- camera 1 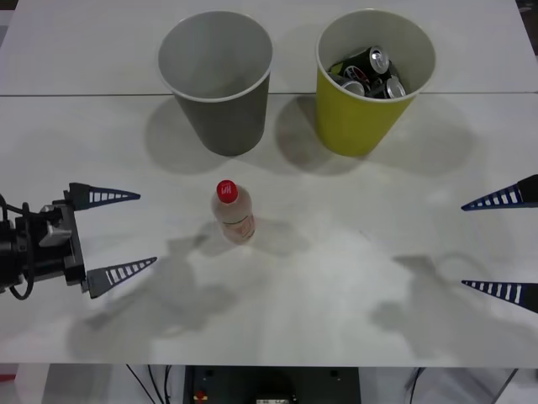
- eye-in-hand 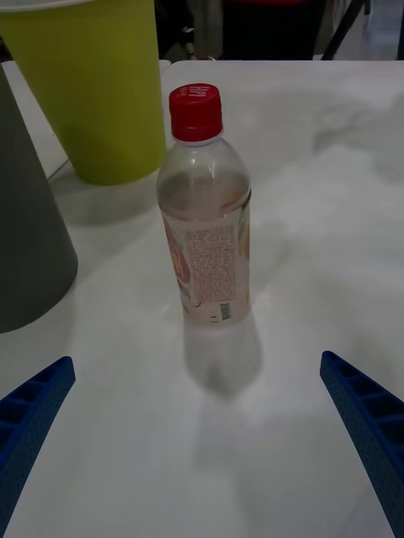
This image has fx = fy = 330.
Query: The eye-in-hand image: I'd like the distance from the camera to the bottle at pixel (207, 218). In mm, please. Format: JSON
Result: {"value_mm": 219}
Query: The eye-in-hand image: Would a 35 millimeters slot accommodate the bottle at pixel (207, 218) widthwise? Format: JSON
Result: {"value": false}
